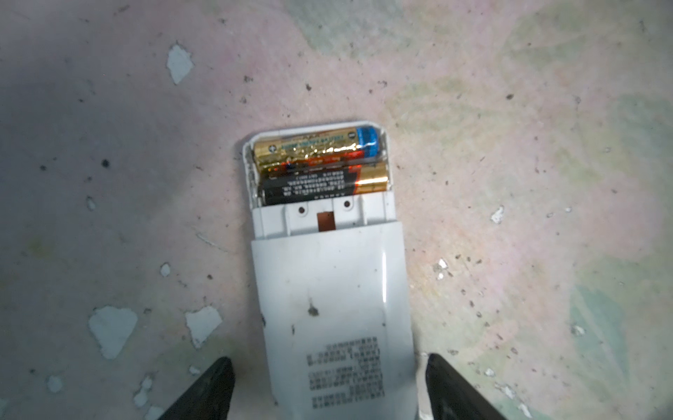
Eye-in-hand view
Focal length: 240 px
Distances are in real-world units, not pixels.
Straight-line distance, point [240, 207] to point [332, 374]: three inches.
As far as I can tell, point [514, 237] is four inches from the camera.
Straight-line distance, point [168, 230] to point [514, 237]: six inches.
